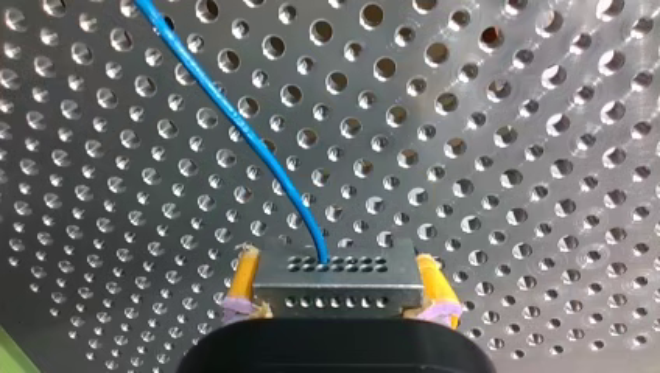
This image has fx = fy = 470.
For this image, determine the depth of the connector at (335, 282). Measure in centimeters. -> 11.0
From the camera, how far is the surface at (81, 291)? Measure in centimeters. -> 27.6
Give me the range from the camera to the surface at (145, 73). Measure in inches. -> 7.7
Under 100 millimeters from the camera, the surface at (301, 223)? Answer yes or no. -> no
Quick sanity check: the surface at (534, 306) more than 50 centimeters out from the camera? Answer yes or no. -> no
